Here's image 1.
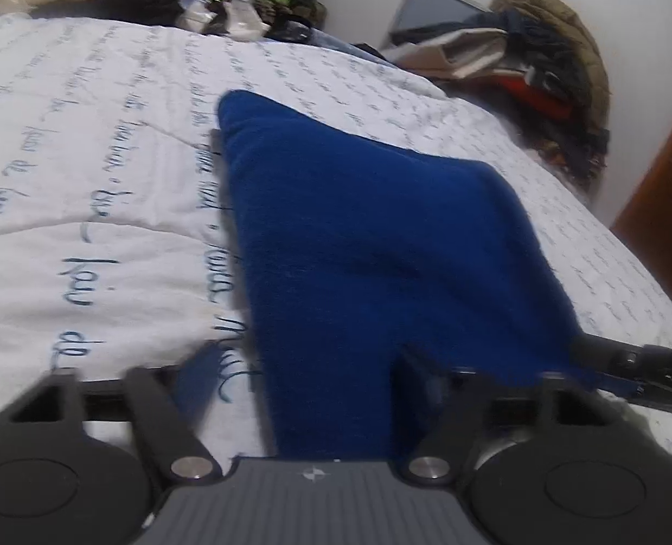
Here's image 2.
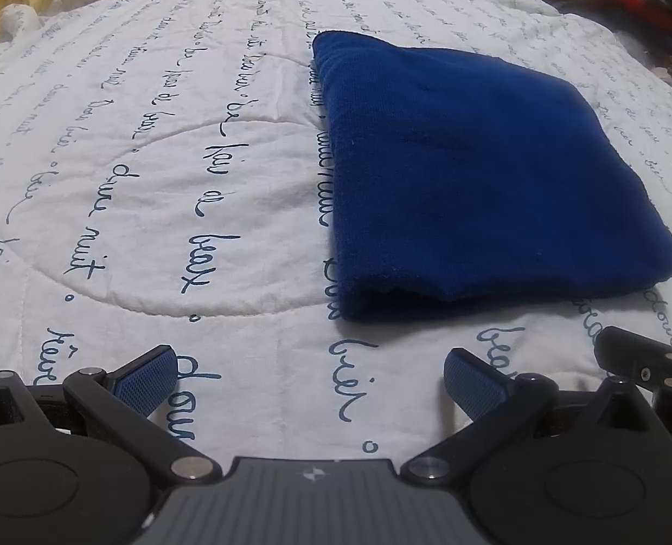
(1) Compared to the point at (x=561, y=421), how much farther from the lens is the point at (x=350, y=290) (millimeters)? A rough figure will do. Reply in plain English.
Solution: by 79 mm
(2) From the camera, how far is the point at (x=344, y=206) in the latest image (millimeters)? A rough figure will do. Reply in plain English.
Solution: It's 179 mm away.
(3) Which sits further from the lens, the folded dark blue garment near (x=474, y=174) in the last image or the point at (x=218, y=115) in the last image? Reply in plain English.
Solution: My answer is the point at (x=218, y=115) in the last image.
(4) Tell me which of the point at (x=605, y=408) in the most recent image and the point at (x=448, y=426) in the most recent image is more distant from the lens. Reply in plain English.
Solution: The point at (x=448, y=426) in the most recent image.
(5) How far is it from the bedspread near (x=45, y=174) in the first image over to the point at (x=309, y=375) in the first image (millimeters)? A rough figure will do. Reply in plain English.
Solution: ~194 mm
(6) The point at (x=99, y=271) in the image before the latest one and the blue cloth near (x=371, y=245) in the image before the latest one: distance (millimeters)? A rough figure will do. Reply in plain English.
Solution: About 127 mm, straight-line.
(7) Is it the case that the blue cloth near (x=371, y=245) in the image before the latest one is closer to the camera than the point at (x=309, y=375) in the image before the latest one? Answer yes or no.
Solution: No.
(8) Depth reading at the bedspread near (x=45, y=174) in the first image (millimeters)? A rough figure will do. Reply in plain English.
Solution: The depth is 190 mm.
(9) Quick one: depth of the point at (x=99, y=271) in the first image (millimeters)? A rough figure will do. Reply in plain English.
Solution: The depth is 161 mm.
